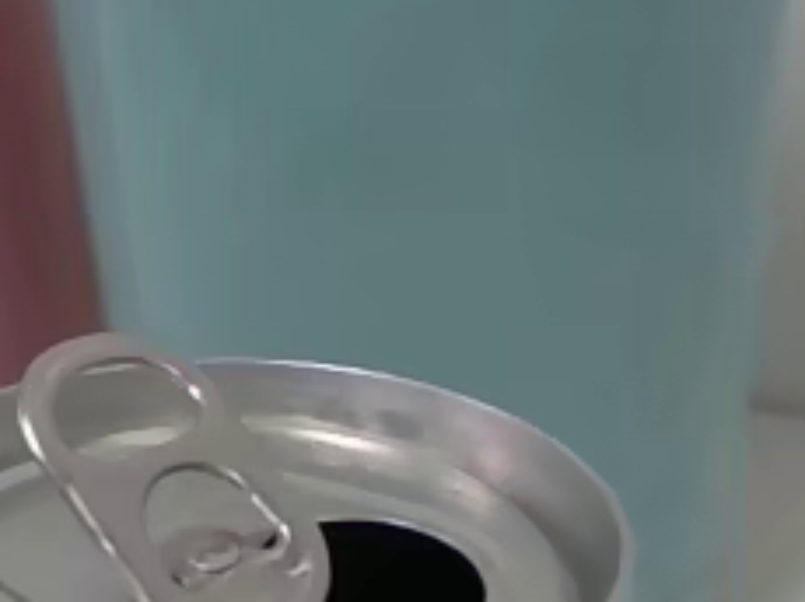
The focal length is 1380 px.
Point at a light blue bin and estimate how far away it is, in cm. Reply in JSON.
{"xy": [505, 54], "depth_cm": 23.3}
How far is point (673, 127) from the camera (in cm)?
24.9
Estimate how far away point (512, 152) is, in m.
0.243
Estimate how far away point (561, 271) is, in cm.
25.6
